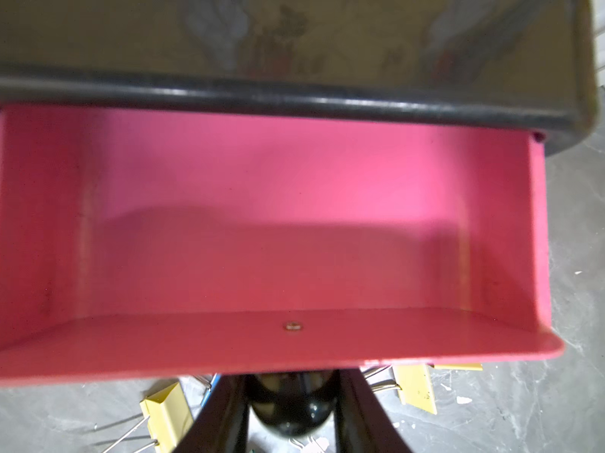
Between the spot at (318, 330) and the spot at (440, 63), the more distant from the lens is the spot at (318, 330).
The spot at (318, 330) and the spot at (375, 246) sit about 4 centimetres from each other.
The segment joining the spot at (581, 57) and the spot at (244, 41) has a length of 10 centimetres.
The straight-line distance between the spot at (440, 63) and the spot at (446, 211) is 6 centimetres.
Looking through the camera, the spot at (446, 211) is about 12 centimetres away.
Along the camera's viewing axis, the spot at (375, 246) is 12 centimetres out.
